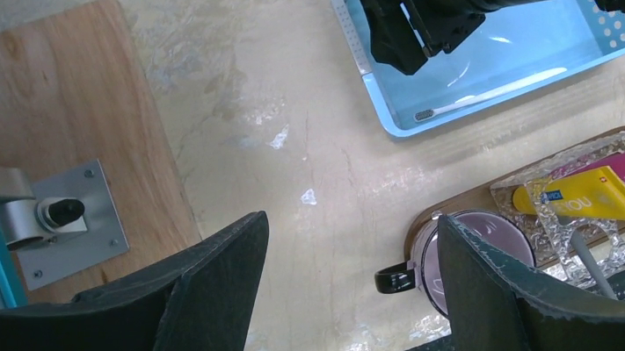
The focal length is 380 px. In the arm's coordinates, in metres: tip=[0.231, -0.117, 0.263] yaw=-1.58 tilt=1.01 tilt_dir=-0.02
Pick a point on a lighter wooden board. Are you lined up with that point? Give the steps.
Lighter wooden board: pixel (74, 108)
Spot straight below the gripper: (356, 223)
Error right in the picture ≈ -0.298 m
Error up in the picture ≈ 0.116 m
Picture right, in the arm's axes = (cos(yaw), sin(yaw)) = (cos(-1.58), sin(-1.58)) = (-0.009, -1.000)
Picture up, in the arm's axes = (-sin(yaw), cos(yaw)) = (1.000, -0.009)
Move = error right * picture right + error up * picture up = -0.298 * (-0.009, -1.000) + 0.116 * (1.000, -0.009) = (0.119, 0.297) m
New position = tip + move = (0.231, -0.117) + (0.119, 0.297) = (0.350, 0.180) m
Distance to move = sqrt(0.119^2 + 0.297^2) = 0.320 m
Lined up (within 0.02 m)? 0.320 >= 0.02, so no
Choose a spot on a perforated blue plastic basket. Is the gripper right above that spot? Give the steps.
Perforated blue plastic basket: pixel (540, 41)
Spot straight below the gripper: (356, 223)
Error right in the picture ≈ 0.209 m
Error up in the picture ≈ 0.208 m
Picture right, in the arm's axes = (cos(yaw), sin(yaw)) = (cos(-1.58), sin(-1.58)) = (-0.009, -1.000)
Picture up, in the arm's axes = (-sin(yaw), cos(yaw)) = (1.000, -0.009)
Move = error right * picture right + error up * picture up = 0.209 * (-0.009, -1.000) + 0.208 * (1.000, -0.009) = (0.206, -0.211) m
New position = tip + move = (0.231, -0.117) + (0.206, -0.211) = (0.437, -0.328) m
Distance to move = sqrt(0.206^2 + (-0.211)^2) = 0.295 m
Lined up (within 0.02 m)? 0.295 >= 0.02, so no
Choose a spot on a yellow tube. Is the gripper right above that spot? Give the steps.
Yellow tube: pixel (589, 195)
Spot straight below the gripper: (356, 223)
Error right in the picture ≈ 0.163 m
Error up in the picture ≈ 0.020 m
Picture right, in the arm's axes = (cos(yaw), sin(yaw)) = (cos(-1.58), sin(-1.58)) = (-0.009, -1.000)
Picture up, in the arm's axes = (-sin(yaw), cos(yaw)) = (1.000, -0.009)
Move = error right * picture right + error up * picture up = 0.163 * (-0.009, -1.000) + 0.020 * (1.000, -0.009) = (0.019, -0.163) m
New position = tip + move = (0.231, -0.117) + (0.019, -0.163) = (0.250, -0.280) m
Distance to move = sqrt(0.019^2 + (-0.163)^2) = 0.164 m
Lined up (within 0.02 m)? 0.164 >= 0.02, so no
